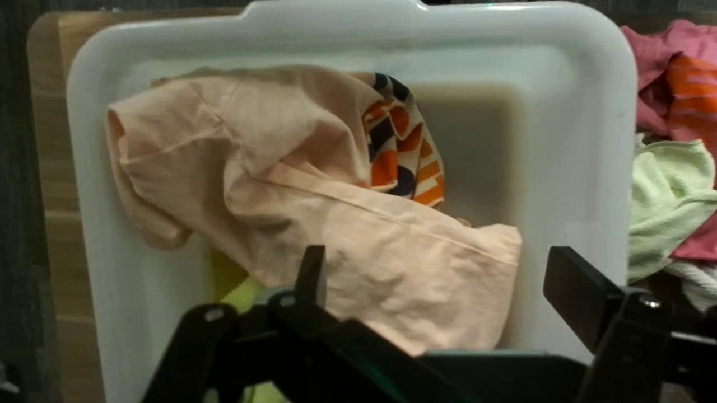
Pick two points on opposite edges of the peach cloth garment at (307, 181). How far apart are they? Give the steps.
True span ≈ 23.4 cm
Edges: (118, 102), (516, 268)
Span in the image = sqrt((516 - 118)^2 + (268 - 102)^2) = 431 px
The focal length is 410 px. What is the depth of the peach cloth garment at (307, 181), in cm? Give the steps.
Distance from the camera = focal length * true span / span in the image = 410 * 23.4 / 431 = 22.3 cm
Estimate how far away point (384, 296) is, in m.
0.238
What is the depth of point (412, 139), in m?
0.258
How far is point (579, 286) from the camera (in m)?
0.136
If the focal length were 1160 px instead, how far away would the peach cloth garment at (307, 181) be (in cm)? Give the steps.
Distance from the camera = focal length * true span / span in the image = 1160 * 23.4 / 431 = 63.0 cm
